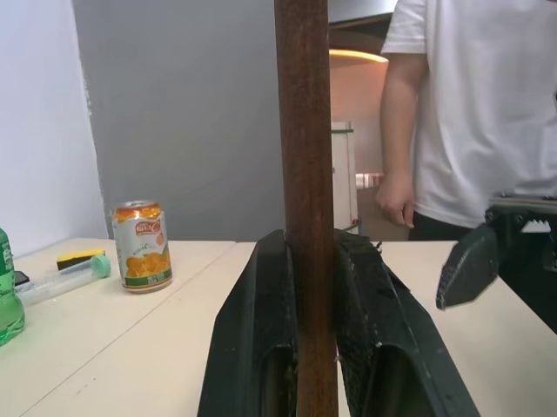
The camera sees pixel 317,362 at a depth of 8.3 centimetres.
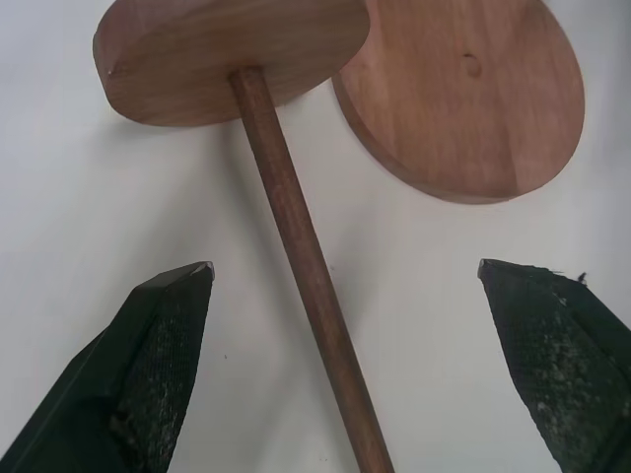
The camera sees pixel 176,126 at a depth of 15.7 centimetres.
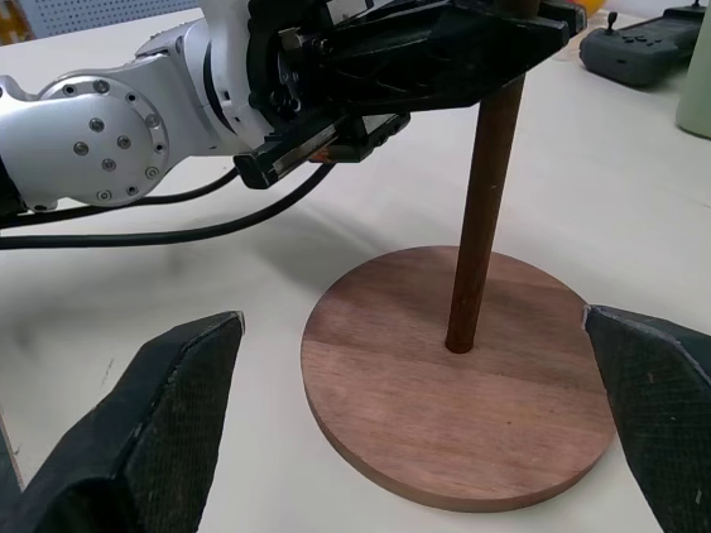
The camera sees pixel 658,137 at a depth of 40.1 centimetres.
